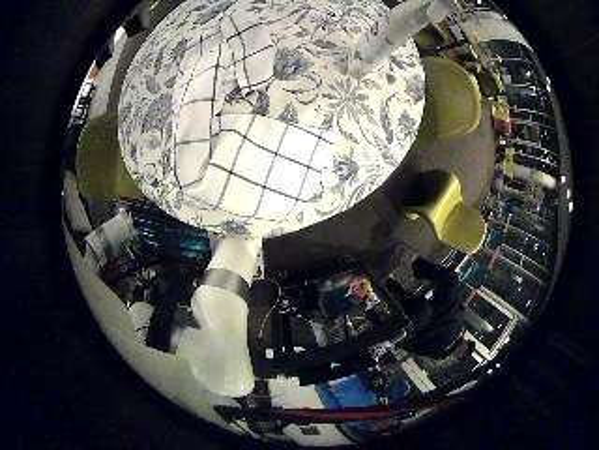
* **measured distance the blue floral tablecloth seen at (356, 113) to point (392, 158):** 13.5cm.
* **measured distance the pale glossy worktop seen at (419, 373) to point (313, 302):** Pale glossy worktop not found.
